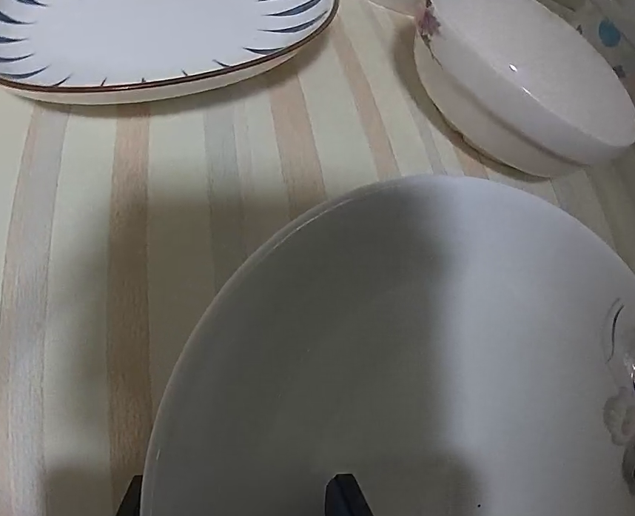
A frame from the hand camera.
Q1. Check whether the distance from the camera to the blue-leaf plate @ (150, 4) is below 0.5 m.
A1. Yes

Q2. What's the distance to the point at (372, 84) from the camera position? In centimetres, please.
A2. Around 26.7 cm

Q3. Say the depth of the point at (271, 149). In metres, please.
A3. Around 0.219 m

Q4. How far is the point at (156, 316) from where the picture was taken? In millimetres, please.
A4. Around 167 mm

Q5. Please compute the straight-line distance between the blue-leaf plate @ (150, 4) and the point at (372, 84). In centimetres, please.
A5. Around 15.1 cm

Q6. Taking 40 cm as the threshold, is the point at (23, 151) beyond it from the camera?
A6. No

